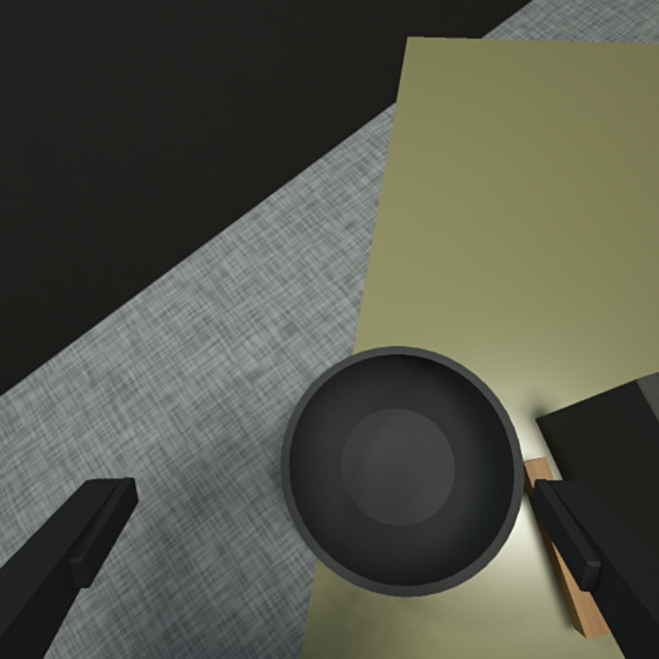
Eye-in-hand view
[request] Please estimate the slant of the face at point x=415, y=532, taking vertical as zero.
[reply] roughly 48 deg
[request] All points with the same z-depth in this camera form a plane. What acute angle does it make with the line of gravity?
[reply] roughly 71 deg
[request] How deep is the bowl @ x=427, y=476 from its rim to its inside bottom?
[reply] roughly 0.04 m
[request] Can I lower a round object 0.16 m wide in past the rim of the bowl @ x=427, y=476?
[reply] nope
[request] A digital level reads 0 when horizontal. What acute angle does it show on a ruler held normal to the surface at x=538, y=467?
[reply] roughly 90 deg
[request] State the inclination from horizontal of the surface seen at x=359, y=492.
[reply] roughly 0 deg
